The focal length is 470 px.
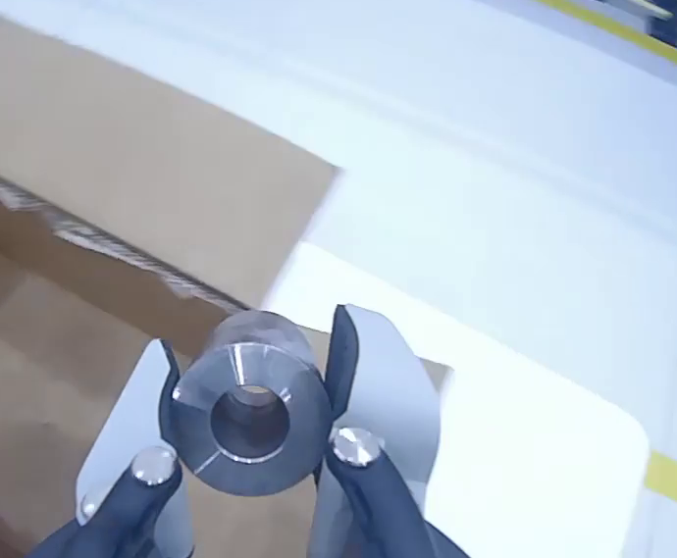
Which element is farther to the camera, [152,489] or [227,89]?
[227,89]

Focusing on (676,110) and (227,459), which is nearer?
(227,459)

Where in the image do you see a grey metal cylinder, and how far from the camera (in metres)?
(250, 417), 0.109 metres

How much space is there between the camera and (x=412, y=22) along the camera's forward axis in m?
1.716

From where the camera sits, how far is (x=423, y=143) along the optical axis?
145.7 cm

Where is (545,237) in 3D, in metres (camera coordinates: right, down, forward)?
(0.555, -0.095, 1.387)

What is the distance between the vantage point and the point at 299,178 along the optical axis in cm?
32.7

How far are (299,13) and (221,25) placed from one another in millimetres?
273

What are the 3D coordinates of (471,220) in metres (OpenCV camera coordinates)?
(0.351, -0.140, 1.361)

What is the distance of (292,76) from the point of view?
1.489m

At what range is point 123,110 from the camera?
0.326 meters

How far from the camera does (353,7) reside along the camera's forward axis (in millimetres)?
1705

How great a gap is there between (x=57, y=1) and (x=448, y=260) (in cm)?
147.6

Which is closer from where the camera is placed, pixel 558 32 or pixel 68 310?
pixel 68 310

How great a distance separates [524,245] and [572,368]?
343 mm

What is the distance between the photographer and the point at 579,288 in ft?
4.367

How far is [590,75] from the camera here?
5.776 feet

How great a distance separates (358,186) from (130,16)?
949 mm
